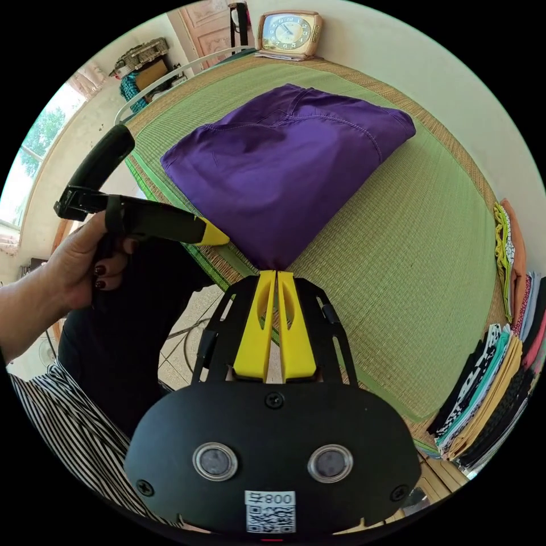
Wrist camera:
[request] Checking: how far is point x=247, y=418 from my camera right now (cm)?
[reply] approximately 3.8 cm
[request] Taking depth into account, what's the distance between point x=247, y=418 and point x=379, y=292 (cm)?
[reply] approximately 21.8 cm
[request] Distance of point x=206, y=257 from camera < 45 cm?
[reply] yep
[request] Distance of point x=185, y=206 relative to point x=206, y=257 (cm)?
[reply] approximately 9.8 cm
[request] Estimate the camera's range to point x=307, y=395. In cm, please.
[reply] approximately 4.5 cm
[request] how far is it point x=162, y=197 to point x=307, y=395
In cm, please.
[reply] approximately 33.6 cm
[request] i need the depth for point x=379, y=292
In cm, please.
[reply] approximately 19.3 cm
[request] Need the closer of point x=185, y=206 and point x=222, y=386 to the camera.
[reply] point x=222, y=386
